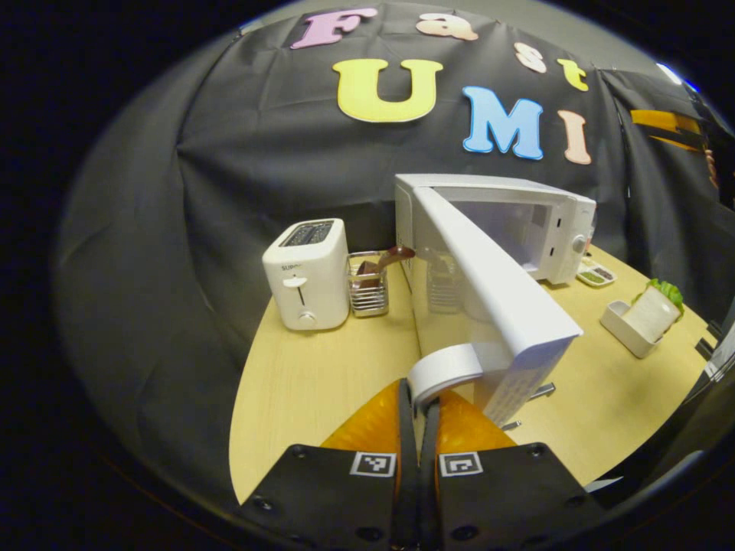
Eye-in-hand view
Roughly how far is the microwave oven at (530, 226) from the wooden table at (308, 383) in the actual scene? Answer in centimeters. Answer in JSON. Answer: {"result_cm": 62.6}
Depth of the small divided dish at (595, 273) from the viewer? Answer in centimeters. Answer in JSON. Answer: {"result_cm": 50.9}
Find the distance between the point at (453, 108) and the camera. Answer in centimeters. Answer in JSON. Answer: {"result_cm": 57.8}
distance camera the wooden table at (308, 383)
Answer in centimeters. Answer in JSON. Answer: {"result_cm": 34.3}
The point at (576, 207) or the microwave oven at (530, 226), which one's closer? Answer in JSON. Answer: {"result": "point at (576, 207)"}
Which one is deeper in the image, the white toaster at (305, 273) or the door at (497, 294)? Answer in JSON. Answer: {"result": "white toaster"}
